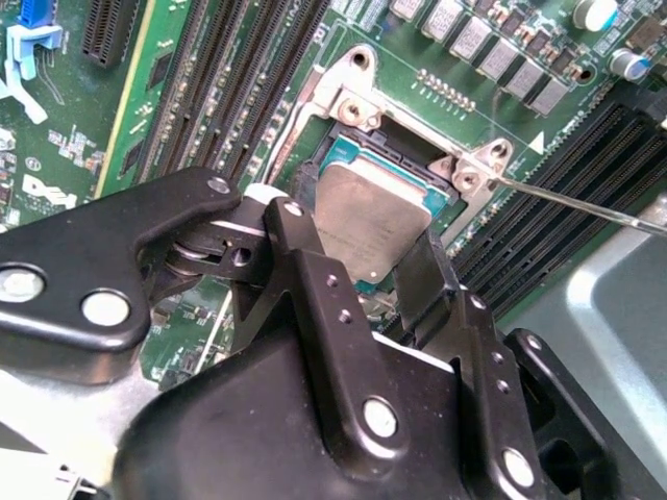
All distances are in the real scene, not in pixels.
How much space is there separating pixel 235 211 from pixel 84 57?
7.3 cm

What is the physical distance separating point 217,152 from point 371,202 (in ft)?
0.18

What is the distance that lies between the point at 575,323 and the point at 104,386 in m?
0.17

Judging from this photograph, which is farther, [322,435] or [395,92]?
[395,92]

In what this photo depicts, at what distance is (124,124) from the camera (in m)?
0.11

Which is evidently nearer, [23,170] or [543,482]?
[543,482]

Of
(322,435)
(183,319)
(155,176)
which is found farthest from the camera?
(183,319)

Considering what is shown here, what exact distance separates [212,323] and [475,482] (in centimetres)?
14.9

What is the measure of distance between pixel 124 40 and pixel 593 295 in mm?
188

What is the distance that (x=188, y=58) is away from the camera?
12.2cm

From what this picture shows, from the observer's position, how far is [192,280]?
0.11m

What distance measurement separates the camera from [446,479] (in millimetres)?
67

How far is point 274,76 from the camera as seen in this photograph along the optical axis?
0.12 m

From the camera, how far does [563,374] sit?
10.7 centimetres

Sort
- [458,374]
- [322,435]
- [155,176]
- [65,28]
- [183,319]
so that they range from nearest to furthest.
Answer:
[322,435]
[458,374]
[65,28]
[155,176]
[183,319]

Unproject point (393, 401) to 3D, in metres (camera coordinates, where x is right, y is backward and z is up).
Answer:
(0.010, -0.065, -0.024)

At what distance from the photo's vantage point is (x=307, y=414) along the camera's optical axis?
2.53 inches

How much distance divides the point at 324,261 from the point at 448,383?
0.122ft

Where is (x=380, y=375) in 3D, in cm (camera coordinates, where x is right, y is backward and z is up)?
(0.8, -6.9, -2.1)

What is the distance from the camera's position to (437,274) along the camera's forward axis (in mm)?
127

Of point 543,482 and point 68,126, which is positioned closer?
point 543,482

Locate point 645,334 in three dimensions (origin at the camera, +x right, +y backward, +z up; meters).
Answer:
(0.107, -0.140, -0.030)

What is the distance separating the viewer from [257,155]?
0.14m
